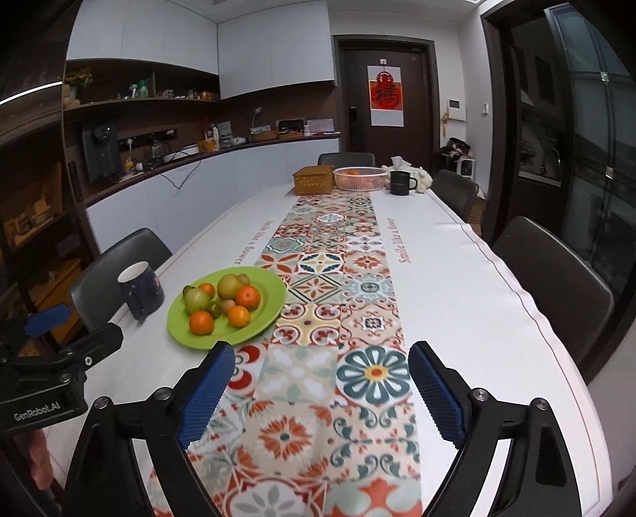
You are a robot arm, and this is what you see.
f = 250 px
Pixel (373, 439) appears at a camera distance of 0.210 m.
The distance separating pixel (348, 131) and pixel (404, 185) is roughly 1.557 m.
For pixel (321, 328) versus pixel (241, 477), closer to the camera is pixel (241, 477).
